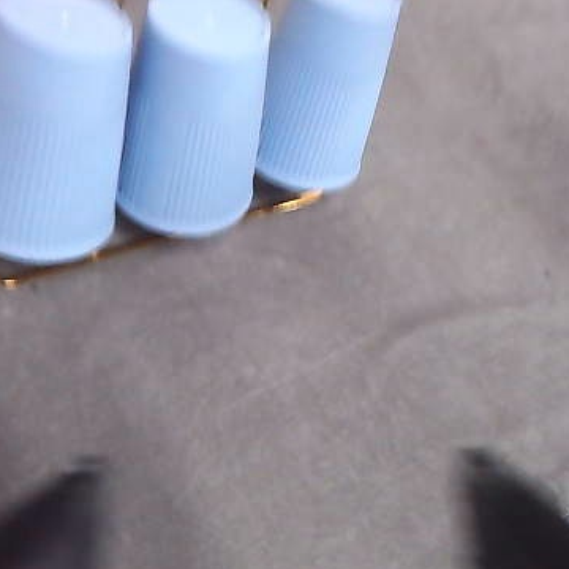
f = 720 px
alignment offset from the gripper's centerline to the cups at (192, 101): left 4.4 centimetres, up 4.1 centimetres
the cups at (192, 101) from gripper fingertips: 24.4 centimetres
